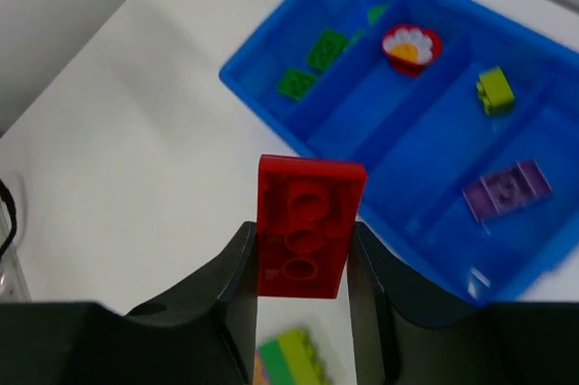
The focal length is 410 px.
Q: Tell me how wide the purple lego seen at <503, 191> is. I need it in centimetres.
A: 3.2 centimetres
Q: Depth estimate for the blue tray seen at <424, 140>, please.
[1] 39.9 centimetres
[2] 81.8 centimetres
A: 1
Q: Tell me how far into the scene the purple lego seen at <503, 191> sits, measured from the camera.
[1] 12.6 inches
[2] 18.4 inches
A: 1
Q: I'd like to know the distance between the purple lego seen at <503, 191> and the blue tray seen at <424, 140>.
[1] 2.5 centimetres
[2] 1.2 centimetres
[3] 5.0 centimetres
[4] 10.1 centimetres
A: 4
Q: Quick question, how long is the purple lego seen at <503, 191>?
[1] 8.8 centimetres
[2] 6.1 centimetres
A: 2
